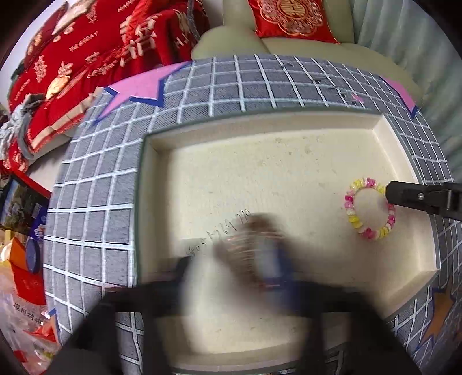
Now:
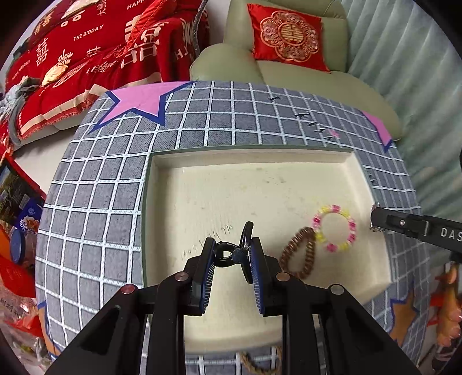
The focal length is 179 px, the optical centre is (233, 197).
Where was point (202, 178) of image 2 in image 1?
[208, 156]
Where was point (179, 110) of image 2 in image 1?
[178, 89]
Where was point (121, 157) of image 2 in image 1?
[119, 147]
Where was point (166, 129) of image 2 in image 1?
[165, 109]
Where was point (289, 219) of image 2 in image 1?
[320, 198]
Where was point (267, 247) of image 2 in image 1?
[294, 234]
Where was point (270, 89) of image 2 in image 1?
[278, 58]
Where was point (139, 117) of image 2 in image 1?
[137, 104]
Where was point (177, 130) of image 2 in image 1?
[177, 109]
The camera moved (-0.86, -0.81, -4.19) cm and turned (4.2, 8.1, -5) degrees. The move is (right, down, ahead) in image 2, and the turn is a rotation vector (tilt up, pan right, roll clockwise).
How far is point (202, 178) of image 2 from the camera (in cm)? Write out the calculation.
Match in image 1: (208, 156)
Lens distortion: small
With the camera's turn undone = (208, 156) rotated by (-4.2, -8.1, 5) degrees = (185, 165)
Parallax in x = 185 - 202 = -17 px
Pixels from centre = 185 - 233 = -48 px
Depth = (focal length × move right - pixels from centre × move ahead) / parallax = (179 × (-0.86) - (-48) × (-4.19)) / (-17) = (-153.94 - 201.12) / (-17) = -355.06 / (-17) = 20.9 cm
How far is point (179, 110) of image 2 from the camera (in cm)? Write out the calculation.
Match in image 1: (178, 89)
Lens distortion: too large to triangulate
Depth by eye ≈ 26.6 cm
